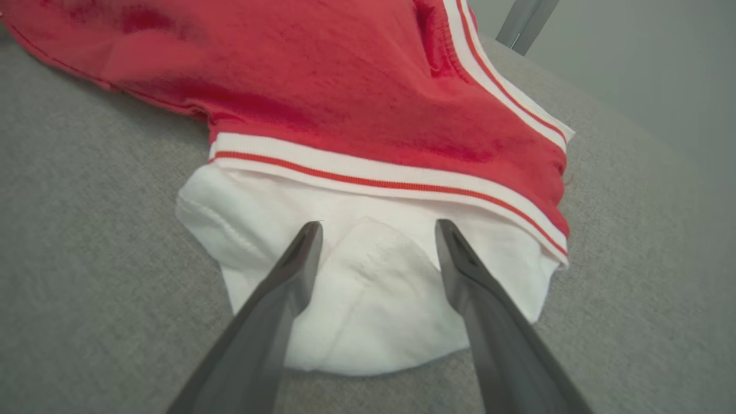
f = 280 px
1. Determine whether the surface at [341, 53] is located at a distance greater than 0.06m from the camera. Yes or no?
yes
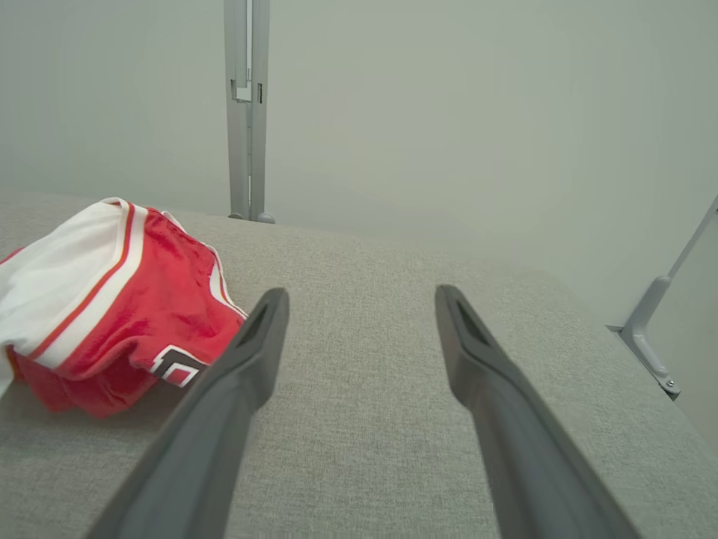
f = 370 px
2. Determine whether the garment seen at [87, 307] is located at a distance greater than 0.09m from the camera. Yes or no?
yes
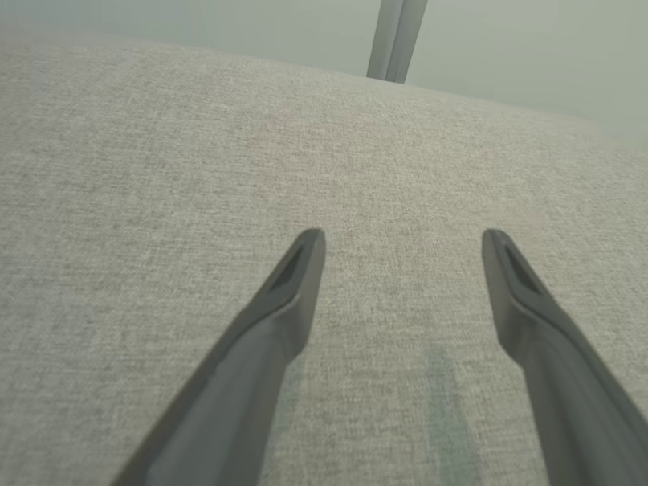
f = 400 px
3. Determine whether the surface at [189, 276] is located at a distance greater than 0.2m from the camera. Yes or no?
no
